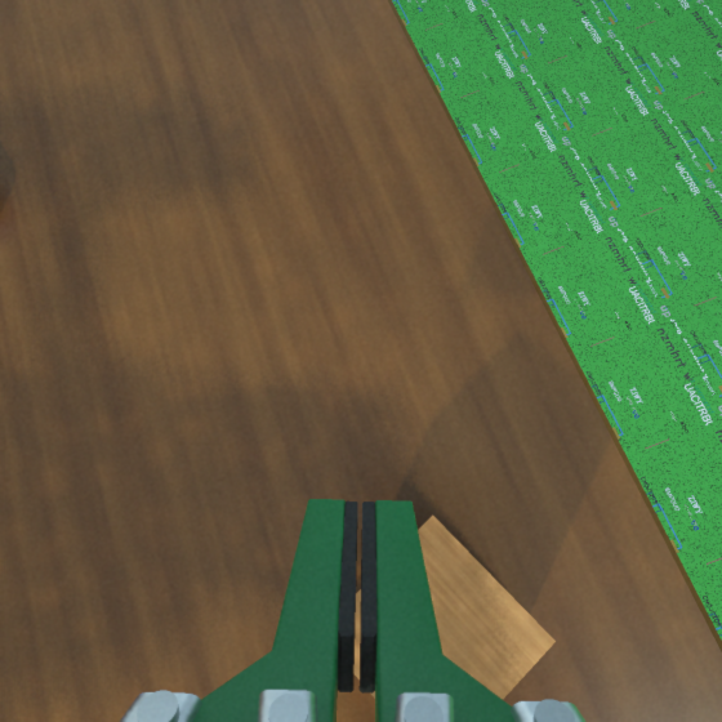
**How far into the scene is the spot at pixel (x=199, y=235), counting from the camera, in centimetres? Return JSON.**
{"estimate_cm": 18.7}

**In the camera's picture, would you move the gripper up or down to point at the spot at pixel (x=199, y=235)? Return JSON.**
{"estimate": "up"}

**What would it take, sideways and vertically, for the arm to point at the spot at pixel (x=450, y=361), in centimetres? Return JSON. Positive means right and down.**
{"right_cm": 2.5, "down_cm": -0.5}

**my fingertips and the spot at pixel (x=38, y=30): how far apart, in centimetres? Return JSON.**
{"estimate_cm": 22.6}

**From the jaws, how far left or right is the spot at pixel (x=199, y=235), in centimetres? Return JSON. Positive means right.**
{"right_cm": -5.3}

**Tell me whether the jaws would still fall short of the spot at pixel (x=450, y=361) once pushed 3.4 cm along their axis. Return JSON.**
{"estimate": true}

